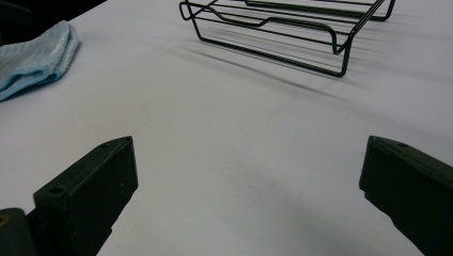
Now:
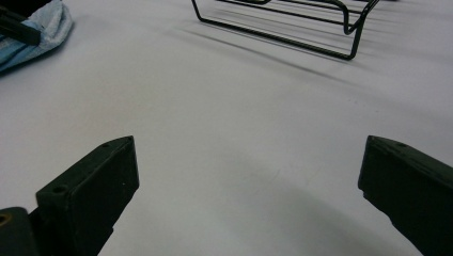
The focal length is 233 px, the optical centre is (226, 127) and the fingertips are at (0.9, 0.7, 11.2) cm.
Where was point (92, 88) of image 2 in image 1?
[98, 105]
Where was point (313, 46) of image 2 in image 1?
[307, 64]
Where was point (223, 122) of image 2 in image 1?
[222, 136]
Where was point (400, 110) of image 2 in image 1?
[388, 124]
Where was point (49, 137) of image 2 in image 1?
[57, 151]
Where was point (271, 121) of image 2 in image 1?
[268, 134]
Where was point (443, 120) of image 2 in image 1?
[429, 133]
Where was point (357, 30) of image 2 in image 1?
[345, 50]
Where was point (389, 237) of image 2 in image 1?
[376, 246]
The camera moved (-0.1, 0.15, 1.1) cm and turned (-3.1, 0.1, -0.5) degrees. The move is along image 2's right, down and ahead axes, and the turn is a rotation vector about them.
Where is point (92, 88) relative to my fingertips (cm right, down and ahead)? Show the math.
In image 1: (98, 105)
Lens distortion: small
Without the rotation = (98, 105) rotated by (3.1, -0.1, 0.5) degrees = (97, 91)
Disparity in x = 97 - 92 = 5 px, too small to triangulate
Estimated depth ≈ 26.2 cm
Right of the camera = (x - centre x) * depth / focal length = (92 - 226) * 26.2 / 233 = -15.1 cm
Down from the camera = (y - centre y) * depth / focal length = (88 - 127) * 26.2 / 233 = -4.4 cm
Offset = (right, down, depth) - fingertips = (-15.1, -4.4, 26.2) - (0.9, 0.7, 11.2) = (-16.0, -5.1, 15.0) cm
Would the fingertips close on that exact spot? no
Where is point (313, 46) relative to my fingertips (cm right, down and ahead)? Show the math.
In image 1: (307, 64)
Lens distortion: small
Without the rotation = (307, 64) rotated by (3.1, -0.1, 0.5) degrees = (308, 51)
Disparity in x = 308 - 313 = -5 px, too small to triangulate
Estimated depth ≈ 21.9 cm
Right of the camera ≈ 8.3 cm
Down from the camera ≈ -7.7 cm
Offset = (right, down, depth) - fingertips = (8.3, -7.7, 21.9) - (0.9, 0.7, 11.2) = (7.4, -8.4, 10.7) cm
Would the fingertips close on that exact spot? no
